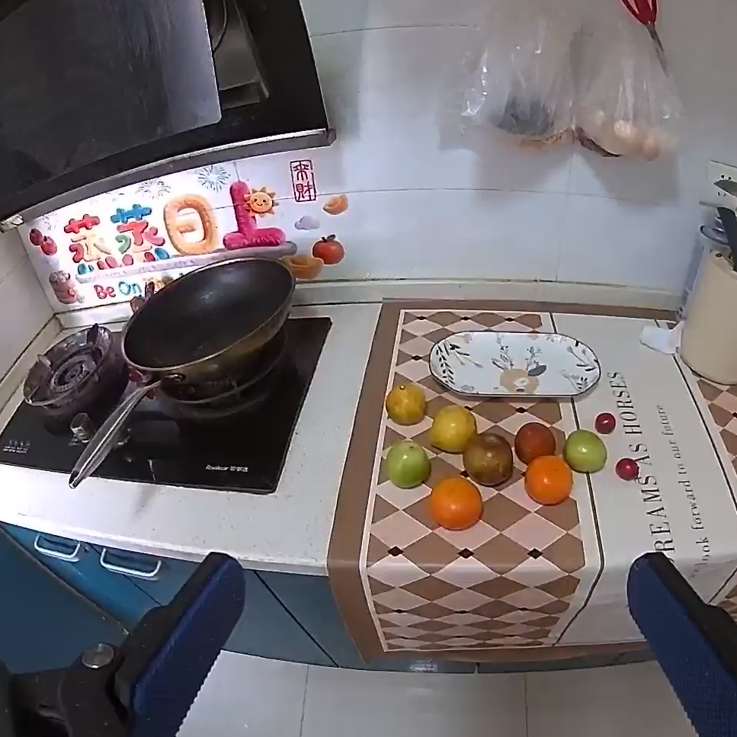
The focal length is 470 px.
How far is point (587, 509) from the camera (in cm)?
57.3
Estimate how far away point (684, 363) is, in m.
0.769
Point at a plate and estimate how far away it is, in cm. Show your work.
Location: (516, 363)
Opposite edges: (429, 363), (600, 366)
Size in the image = √((600 - 429)² + (366 - 363)²) = 171 px
Physical size ≈ 28.2 cm
Depth = focal length · physical size / size in the image = 470 · 28.2 / 171 = 77.5 cm
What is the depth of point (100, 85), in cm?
37.7
